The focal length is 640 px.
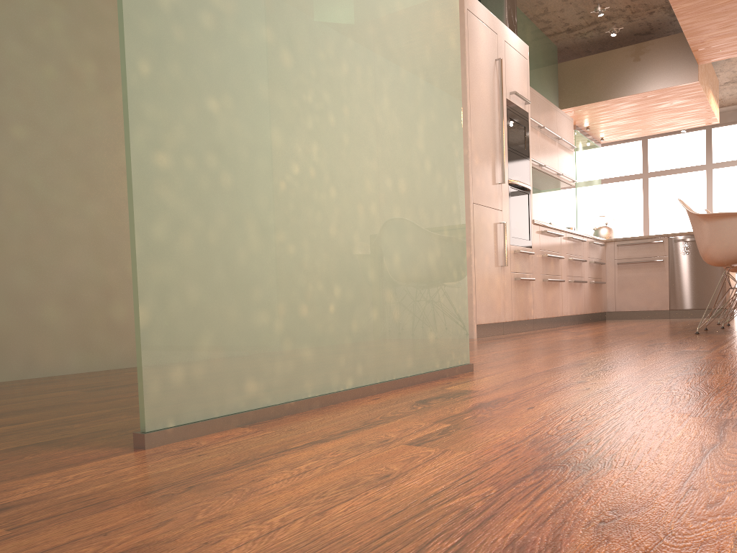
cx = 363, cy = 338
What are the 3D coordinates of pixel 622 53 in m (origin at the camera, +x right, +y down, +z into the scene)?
(3.06, -3.36, 7.50)

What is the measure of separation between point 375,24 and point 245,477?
4.38 feet

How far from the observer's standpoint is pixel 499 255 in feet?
15.0

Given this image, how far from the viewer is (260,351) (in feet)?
4.39

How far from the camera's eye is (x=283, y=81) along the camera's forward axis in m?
1.40

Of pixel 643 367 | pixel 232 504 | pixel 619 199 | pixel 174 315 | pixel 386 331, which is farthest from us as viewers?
pixel 619 199

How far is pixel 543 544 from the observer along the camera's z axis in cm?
60

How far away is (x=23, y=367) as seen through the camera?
8.17 feet

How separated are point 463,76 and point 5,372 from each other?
10.6 feet

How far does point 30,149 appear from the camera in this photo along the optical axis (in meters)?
2.52

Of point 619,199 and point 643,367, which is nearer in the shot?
point 643,367

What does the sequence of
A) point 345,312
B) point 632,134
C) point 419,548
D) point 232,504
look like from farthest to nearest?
point 632,134
point 345,312
point 232,504
point 419,548

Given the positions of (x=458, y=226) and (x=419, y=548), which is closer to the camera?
(x=419, y=548)

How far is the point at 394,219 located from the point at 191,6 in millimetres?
775

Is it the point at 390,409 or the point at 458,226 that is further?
the point at 458,226

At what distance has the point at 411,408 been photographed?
143cm

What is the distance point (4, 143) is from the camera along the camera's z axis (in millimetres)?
2436

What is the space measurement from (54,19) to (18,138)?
0.55 metres

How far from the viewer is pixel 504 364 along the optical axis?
7.78ft

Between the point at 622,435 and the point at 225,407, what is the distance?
73 centimetres

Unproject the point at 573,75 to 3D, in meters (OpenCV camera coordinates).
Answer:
(2.59, -3.24, 7.84)

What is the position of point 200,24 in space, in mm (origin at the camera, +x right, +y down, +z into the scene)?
(-310, -597, 1207)

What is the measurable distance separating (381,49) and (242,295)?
2.87ft
